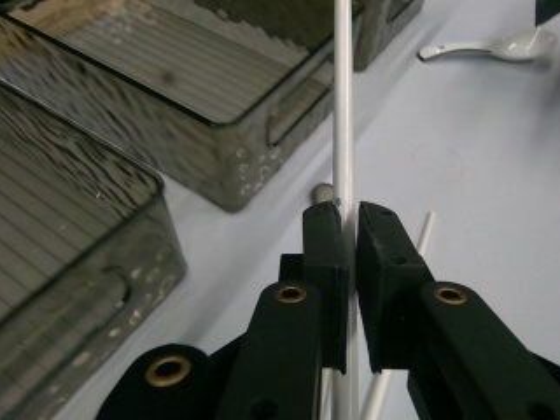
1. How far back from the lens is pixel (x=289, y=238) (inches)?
Estimated at 9.4 inches.
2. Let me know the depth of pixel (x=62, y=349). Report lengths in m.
Its depth is about 0.163 meters.
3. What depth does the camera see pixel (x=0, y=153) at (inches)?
About 10.7 inches.
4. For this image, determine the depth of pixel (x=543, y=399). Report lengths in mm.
That's 43 millimeters.
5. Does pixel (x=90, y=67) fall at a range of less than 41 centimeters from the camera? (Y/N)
Y
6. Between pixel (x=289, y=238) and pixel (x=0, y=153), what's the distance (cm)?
That's roughly 20.5 centimeters.
